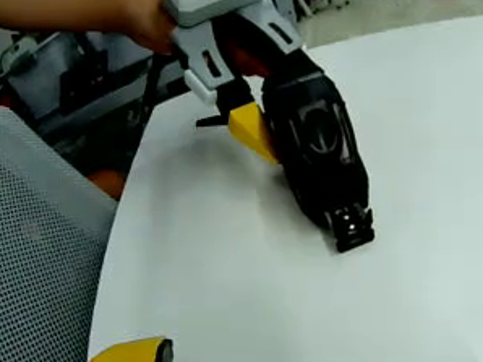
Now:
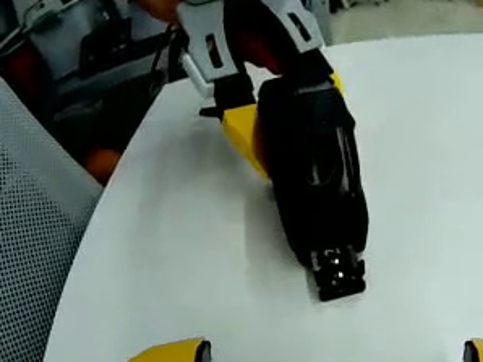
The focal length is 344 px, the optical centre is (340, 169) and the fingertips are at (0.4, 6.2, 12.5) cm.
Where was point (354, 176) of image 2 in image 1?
[352, 145]
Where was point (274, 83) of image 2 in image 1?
[271, 78]
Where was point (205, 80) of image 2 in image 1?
[207, 89]
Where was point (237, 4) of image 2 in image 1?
[222, 22]
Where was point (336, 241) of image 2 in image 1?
[343, 202]
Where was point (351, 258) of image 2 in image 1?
[359, 213]
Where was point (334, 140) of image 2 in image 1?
[332, 114]
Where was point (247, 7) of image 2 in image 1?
[231, 24]
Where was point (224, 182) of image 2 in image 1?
[231, 179]
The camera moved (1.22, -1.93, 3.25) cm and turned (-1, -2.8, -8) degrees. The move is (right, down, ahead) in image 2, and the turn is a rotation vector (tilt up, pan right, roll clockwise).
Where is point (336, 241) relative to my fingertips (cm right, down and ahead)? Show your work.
Match in image 1: (343, 202)
Lens distortion: small
With the camera's turn undone = (343, 202) rotated by (1, 2.8, 8) degrees = (356, 197)
Parallax in y = 197 − 241 = -44 px
Pixels from centre = 197 − 169 = 28 px
Depth = (focal length × move down − pixels from centre × move ahead) ÷ parallax = (344 × (-1.93) − 28 × 3.25) ÷ (-44) = (-663.92 − 91) ÷ (-44) = -754.92 ÷ (-44) = 17.2 cm
Right of the camera = (x − centre x) × depth ÷ focal length = (336 − 340) × 17.2 ÷ 344 = -0.2 cm
Down from the camera = (y − centre y) × depth ÷ focal length = (241 − 169) × 17.2 ÷ 344 = 3.6 cm
Offset = (right, down, depth) − fingertips = (-0.2, 3.6, 17.2) − (0.4, 6.2, 12.5) = (-0.6, -2.6, 4.7) cm
Between the fingers? no
